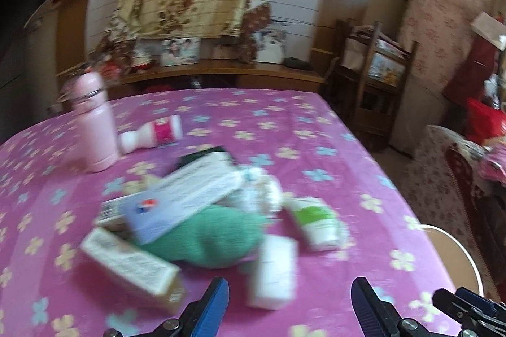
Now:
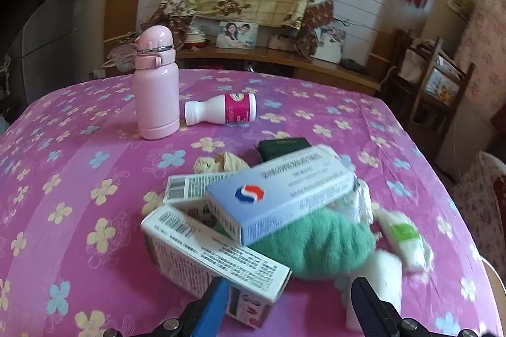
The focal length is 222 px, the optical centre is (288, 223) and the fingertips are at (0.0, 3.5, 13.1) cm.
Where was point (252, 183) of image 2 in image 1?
[150, 197]
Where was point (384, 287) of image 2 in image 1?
[271, 267]
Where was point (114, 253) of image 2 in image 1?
[76, 268]
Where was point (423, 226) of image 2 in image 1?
[342, 206]
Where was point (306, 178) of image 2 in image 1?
[188, 185]
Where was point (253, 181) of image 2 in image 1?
[151, 195]
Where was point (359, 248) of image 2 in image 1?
[243, 236]
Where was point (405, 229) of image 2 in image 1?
[311, 211]
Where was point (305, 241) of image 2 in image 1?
[196, 236]
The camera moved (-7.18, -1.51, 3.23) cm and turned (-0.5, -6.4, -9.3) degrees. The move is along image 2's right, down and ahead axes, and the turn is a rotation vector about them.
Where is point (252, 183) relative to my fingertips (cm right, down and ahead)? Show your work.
Same point in image 1: (150, 197)
Lens distortion: too large to triangulate
Depth by eye ≈ 14.3 cm
Right of the camera = (x - centre x) * depth / focal length = (252 - 288) * 14.3 / 222 = -2.3 cm
Down from the camera = (y - centre y) * depth / focal length = (183 - 223) * 14.3 / 222 = -2.6 cm
From the fingertips = (right, down, depth) - fingertips = (-2.3, -2.6, 14.3) - (0.0, 3.5, 13.1) = (-2.3, -6.1, 1.2) cm
Between the fingers? no
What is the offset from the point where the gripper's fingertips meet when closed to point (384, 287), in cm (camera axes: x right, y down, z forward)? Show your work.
Same point in image 1: (271, 267)
Lens distortion: too large to triangulate
Depth by eye ≈ 14.5 cm
Right of the camera ≈ 7.0 cm
Down from the camera ≈ 4.6 cm
From the fingertips = (right, down, depth) - fingertips = (7.0, 4.6, 14.5) - (0.0, 3.5, 13.1) = (7.0, 1.1, 1.4) cm
Between the fingers? no
